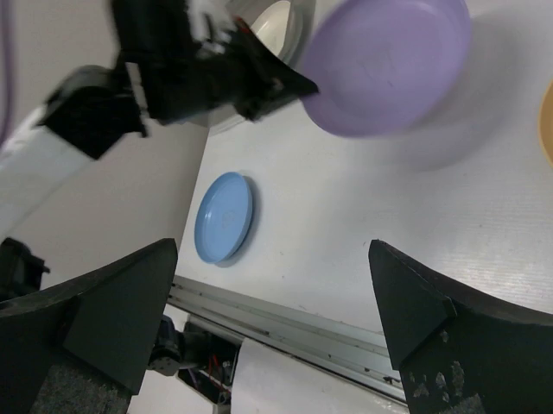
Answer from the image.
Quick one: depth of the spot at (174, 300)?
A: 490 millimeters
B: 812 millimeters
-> B
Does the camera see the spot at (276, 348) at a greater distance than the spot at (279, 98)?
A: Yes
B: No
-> A
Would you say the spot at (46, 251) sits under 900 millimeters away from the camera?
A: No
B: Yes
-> B
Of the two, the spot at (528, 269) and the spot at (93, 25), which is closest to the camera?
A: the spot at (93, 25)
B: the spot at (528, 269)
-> B
